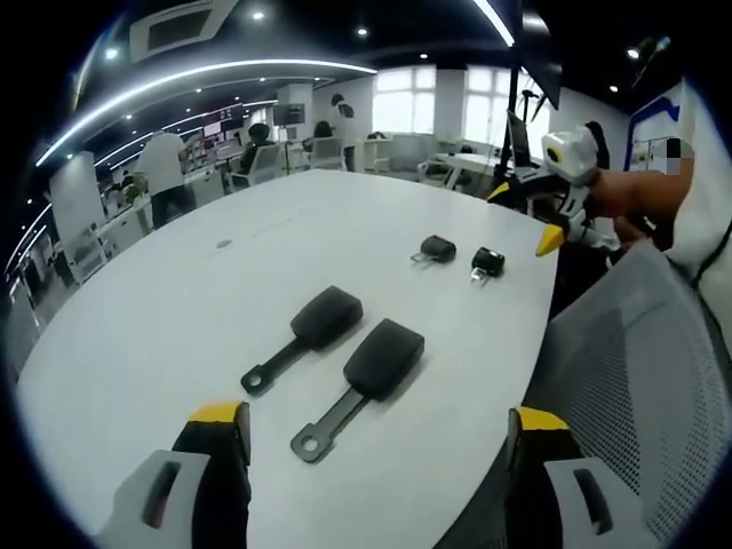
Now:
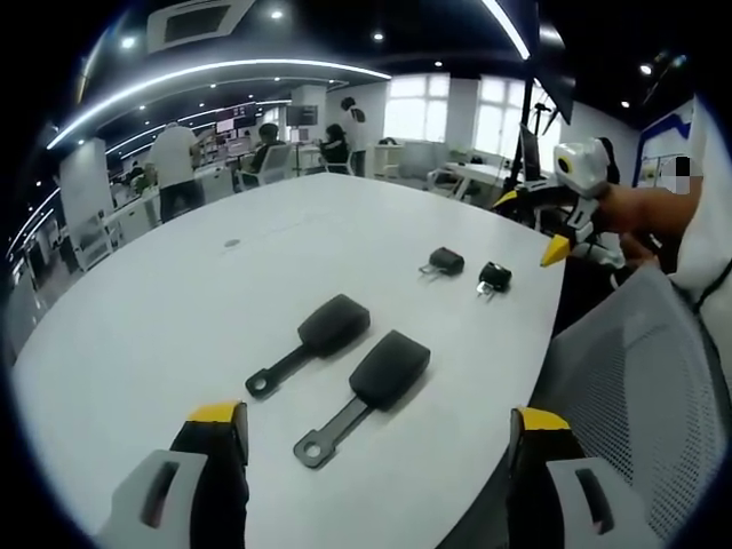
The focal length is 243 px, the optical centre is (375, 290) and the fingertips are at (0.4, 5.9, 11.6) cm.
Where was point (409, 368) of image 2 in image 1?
[403, 357]
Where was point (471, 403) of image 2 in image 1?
[469, 389]
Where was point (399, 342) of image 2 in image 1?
[392, 331]
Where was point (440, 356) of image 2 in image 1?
[435, 343]
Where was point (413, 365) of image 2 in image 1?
[407, 353]
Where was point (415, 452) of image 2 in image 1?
[414, 442]
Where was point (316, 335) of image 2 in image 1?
[309, 328]
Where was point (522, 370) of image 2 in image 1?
[519, 354]
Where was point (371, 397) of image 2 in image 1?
[366, 388]
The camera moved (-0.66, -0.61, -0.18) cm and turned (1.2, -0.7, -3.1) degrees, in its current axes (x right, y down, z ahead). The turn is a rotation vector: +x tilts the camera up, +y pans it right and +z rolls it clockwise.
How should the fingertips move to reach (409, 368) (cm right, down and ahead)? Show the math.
Same point in image 1: (403, 357)
Lens distortion: small
With the camera's turn undone = (403, 357) rotated by (-1.2, 0.7, 3.1) degrees = (402, 364)
Parallax in x = 402 - 409 = -7 px, too small to triangulate
Depth by eye ≈ 21.4 cm
Right of the camera ≈ 3.1 cm
Down from the camera ≈ 7.2 cm
From the fingertips = (right, down, depth) - fingertips = (3.1, 7.2, 21.4) - (0.4, 5.9, 11.6) = (2.7, 1.3, 9.8) cm
If I closed now, would that point be between the fingertips? no
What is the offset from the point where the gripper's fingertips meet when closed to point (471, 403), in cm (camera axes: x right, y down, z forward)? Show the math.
Same point in image 1: (469, 389)
Lens distortion: too large to triangulate
Depth by eye ≈ 20.8 cm
Right of the camera ≈ 9.5 cm
Down from the camera ≈ 11.1 cm
From the fingertips = (right, down, depth) - fingertips = (9.5, 11.1, 20.8) - (0.4, 5.9, 11.6) = (9.1, 5.2, 9.2) cm
If I closed now, would that point be between the fingertips? no
